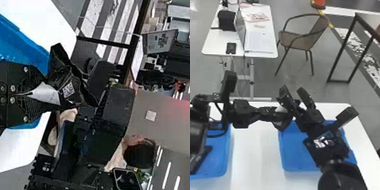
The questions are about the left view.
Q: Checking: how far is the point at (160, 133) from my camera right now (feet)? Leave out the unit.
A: 7.2
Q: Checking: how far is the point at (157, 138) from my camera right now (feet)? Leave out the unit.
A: 7.2
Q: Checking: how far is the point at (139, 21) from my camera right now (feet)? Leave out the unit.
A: 3.9
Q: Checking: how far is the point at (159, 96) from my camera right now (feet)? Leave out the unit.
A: 7.6
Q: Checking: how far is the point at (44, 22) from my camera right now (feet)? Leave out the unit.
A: 1.9
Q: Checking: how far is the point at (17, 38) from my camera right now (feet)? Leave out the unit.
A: 1.4
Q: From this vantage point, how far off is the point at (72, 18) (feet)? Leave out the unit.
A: 6.7
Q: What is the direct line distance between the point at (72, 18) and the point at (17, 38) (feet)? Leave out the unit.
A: 5.9
